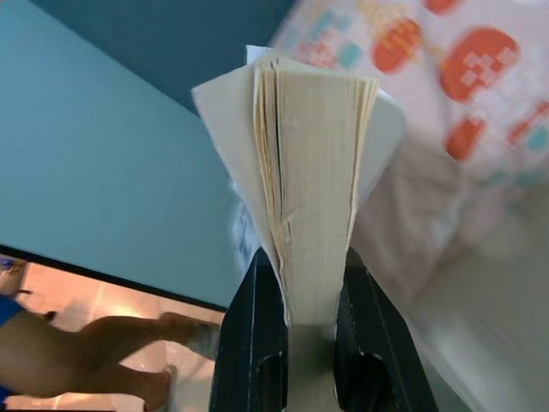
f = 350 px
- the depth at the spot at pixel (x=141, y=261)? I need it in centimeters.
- 84.9 centimeters.
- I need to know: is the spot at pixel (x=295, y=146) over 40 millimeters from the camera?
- Yes.
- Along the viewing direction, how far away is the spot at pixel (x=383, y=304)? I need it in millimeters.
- 71 millimeters.
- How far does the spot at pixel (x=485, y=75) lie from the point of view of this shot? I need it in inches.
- 9.9 inches.
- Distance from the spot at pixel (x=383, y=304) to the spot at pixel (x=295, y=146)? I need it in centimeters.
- 3.7 centimeters.
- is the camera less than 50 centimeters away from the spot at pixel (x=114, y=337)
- No.
